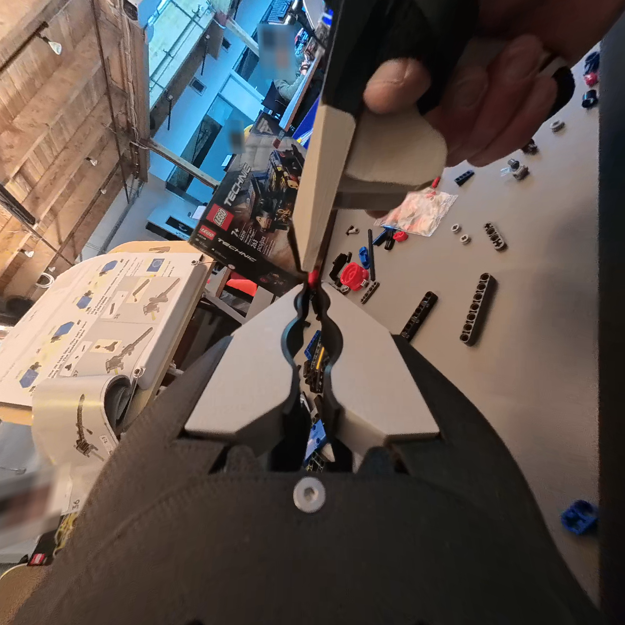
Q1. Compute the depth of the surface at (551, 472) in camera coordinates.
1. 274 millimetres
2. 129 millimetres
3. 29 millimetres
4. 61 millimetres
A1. 2

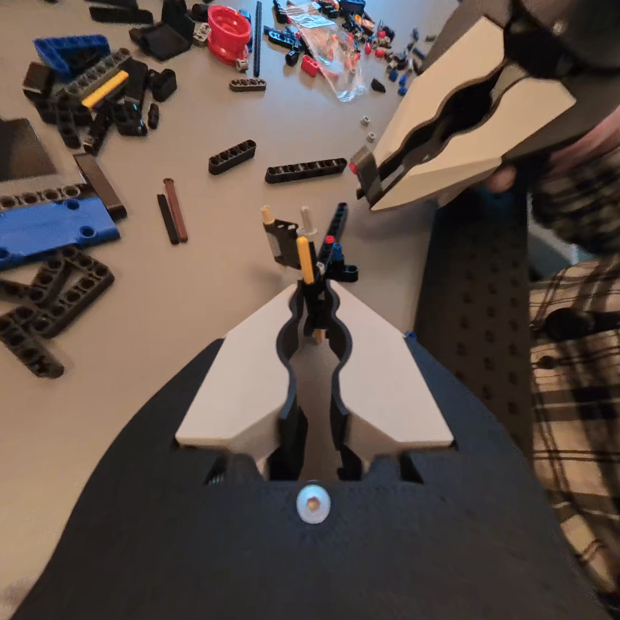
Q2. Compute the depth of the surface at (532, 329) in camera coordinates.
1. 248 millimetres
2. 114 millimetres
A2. 1

